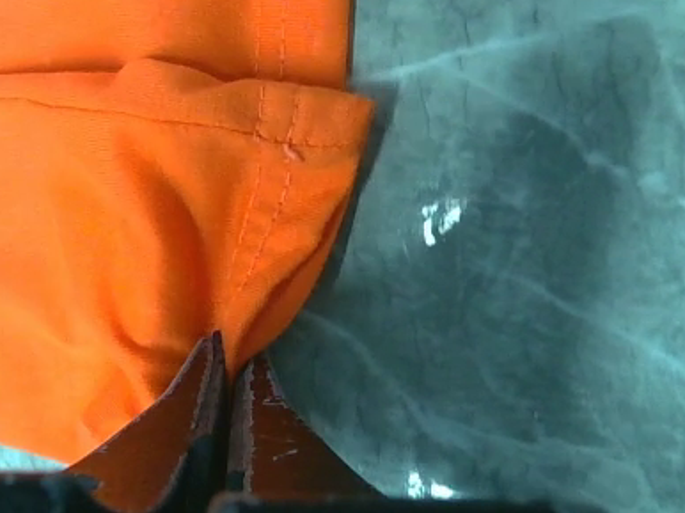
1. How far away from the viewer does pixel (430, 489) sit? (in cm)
Approximately 14.2 centimeters
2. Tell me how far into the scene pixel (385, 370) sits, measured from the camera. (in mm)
Approximately 142 millimeters
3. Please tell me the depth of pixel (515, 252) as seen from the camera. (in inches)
Approximately 5.1 inches
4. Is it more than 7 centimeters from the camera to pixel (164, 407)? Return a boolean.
True
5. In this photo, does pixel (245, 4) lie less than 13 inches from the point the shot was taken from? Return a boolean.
True
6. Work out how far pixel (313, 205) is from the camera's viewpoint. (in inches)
Approximately 5.3 inches
